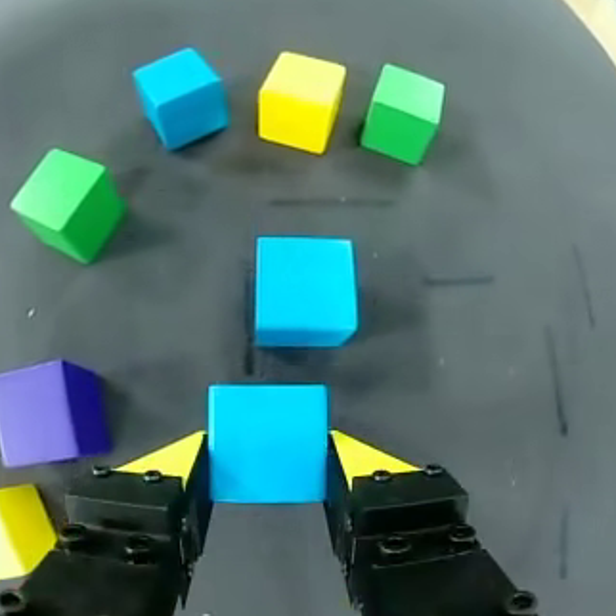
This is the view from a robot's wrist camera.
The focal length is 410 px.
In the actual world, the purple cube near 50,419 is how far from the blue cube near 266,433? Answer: 6.5 cm.
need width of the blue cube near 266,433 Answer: 2.9 cm.
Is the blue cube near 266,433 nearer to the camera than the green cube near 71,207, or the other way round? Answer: The blue cube.
